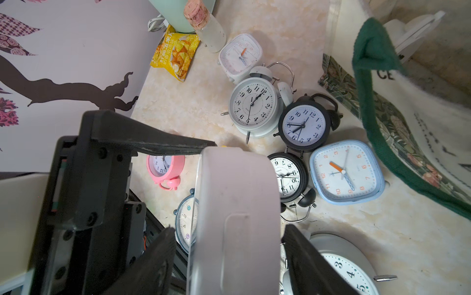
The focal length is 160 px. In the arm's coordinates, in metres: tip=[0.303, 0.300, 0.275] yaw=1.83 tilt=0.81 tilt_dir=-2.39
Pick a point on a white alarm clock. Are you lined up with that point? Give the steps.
White alarm clock: at (241, 53)
Spot straight below the gripper: (286, 201)
Offset right in the image ≈ -0.079 m
Offset up in the image ≈ 0.298 m
Image right, in the arm's axes = (cos(yaw), sin(yaw)) = (cos(1.83), sin(1.83)) = (-0.256, 0.967)
Image up, in the arm's axes = (-sin(yaw), cos(yaw)) = (-0.967, -0.256)
Move = offset right · image right + offset up · image up = -0.079 · (-0.256, 0.967) + 0.298 · (-0.967, -0.256) = (-0.268, -0.153) m
New position = tip + move = (0.303, 0.300) + (-0.268, -0.153) = (0.035, 0.147) m
Distance to move = √((-0.268)² + (-0.153)²) = 0.309 m
Lined up (within 0.02 m)? 0.309 ≥ 0.02, so no
